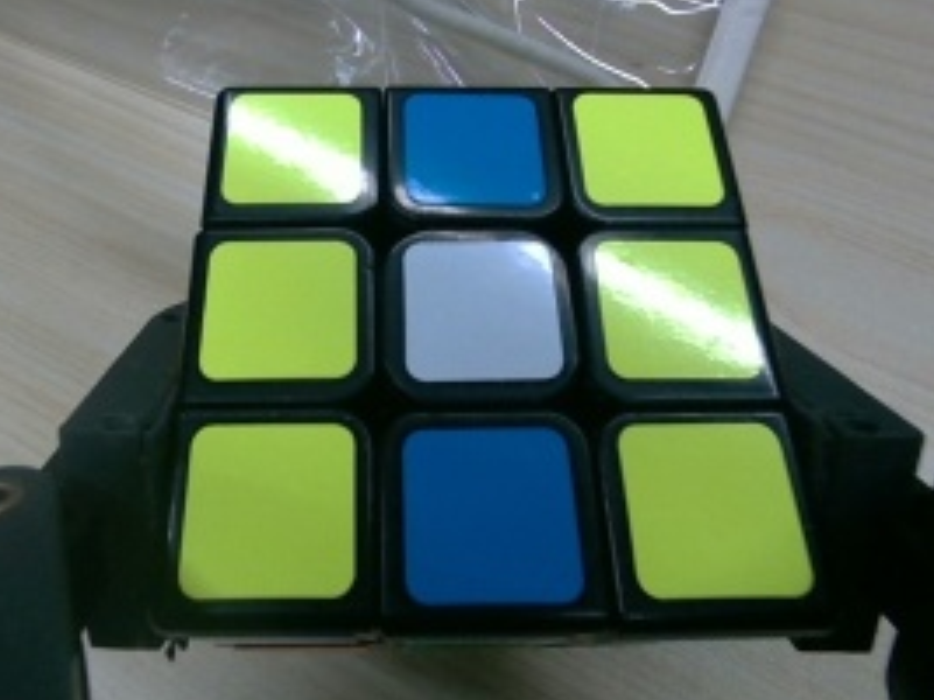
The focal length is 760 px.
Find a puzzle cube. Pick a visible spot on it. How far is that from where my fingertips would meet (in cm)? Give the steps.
Where the fingertips would meet: at (447, 341), depth ≈ 11.2 cm
Puzzle cube: at (477, 358), depth ≈ 6.4 cm
Ahead = object depth - fingertip depth = 6.4 - 11.2 = -4.8 cm
Right of the fingertips ≈ -0.1 cm
Down from the fingertips ≈ -0.1 cm
Straight-line distance = sqrt(ahead^2 + right^2 + down^2) = sqrt((-4.8)^2 + (-0.1)^2 + (-0.1)^2) = 4.8 cm
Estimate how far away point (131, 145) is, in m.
0.19
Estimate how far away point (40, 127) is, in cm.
19.7
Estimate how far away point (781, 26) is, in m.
0.21
